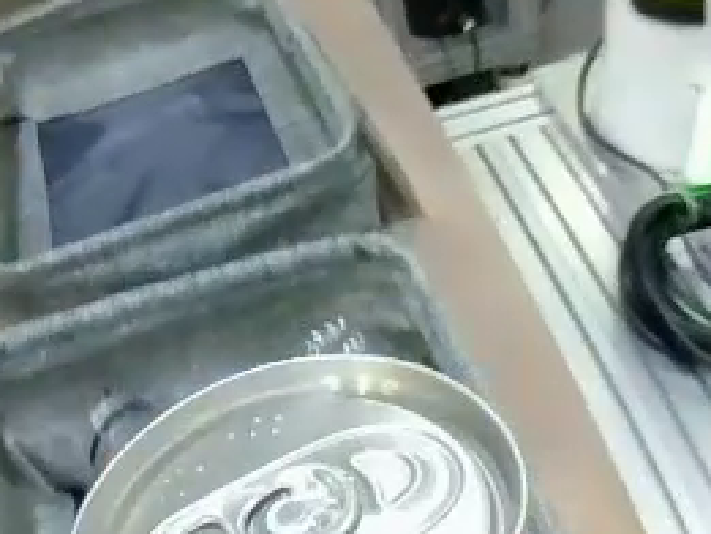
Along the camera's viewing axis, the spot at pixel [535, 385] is 48.6cm out.
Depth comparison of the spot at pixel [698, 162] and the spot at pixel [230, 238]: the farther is the spot at pixel [698, 162].
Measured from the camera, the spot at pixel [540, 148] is 82.2cm away.
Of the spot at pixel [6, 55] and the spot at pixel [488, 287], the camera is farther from the spot at pixel [6, 55].
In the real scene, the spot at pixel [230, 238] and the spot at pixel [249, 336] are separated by 5.7cm, point to point.
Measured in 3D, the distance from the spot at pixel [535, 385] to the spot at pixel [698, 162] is 32.6cm.
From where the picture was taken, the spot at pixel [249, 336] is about 47.0cm away.
